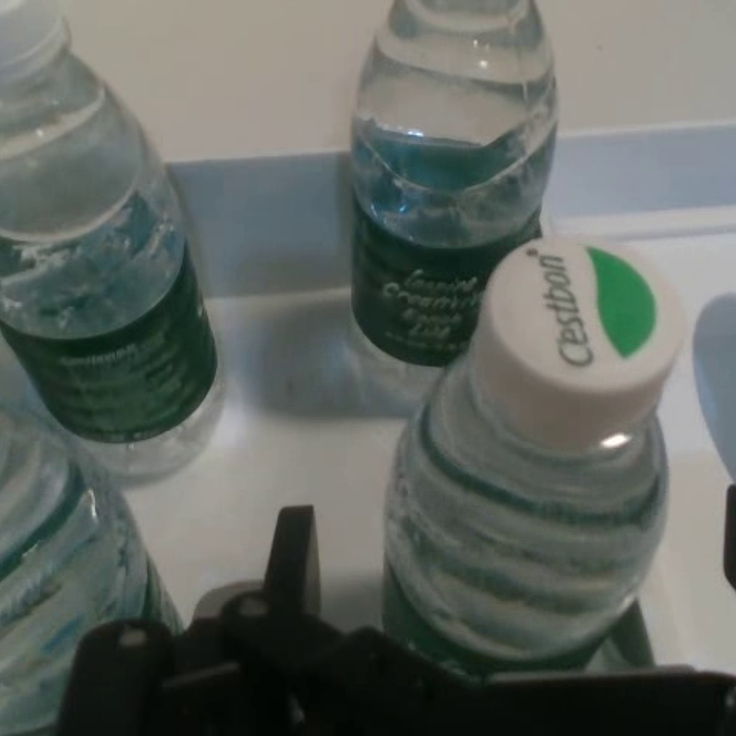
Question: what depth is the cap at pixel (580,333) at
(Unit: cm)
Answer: 14 cm

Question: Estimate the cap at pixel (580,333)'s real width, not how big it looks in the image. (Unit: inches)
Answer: 1 in

